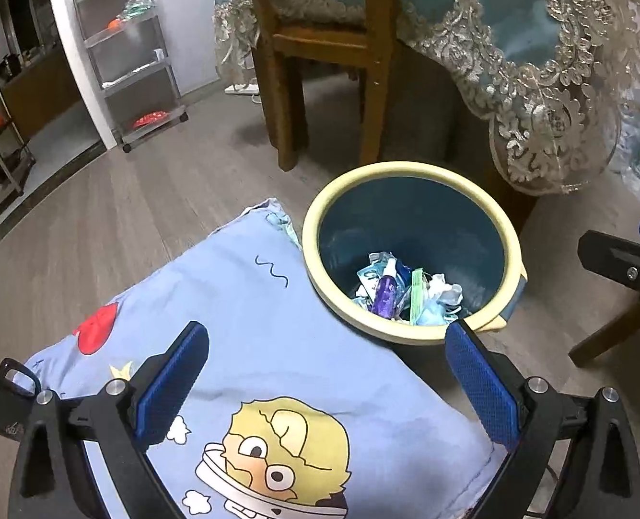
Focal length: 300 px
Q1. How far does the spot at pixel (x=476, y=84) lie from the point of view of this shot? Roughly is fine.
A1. 30 centimeters

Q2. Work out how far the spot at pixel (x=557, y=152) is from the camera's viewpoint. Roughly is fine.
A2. 26 centimeters

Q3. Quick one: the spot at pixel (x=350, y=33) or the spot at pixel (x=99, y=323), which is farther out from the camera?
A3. The spot at pixel (x=350, y=33)

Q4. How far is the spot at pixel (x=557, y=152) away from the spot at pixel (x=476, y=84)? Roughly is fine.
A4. 14 centimeters

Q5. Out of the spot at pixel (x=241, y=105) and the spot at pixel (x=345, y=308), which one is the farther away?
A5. The spot at pixel (x=241, y=105)

